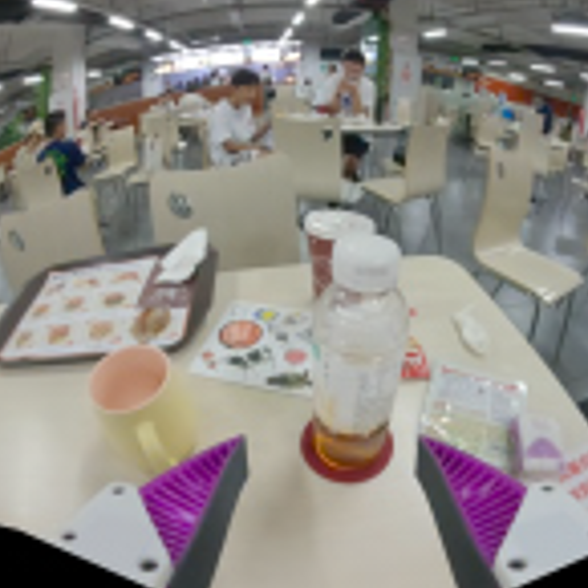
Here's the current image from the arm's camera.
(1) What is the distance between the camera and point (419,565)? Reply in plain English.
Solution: 20.6 centimeters, roughly.
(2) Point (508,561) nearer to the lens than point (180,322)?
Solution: Yes.
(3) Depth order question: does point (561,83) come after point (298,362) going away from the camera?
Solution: Yes.
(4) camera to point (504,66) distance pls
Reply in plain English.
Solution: About 563.5 centimeters.
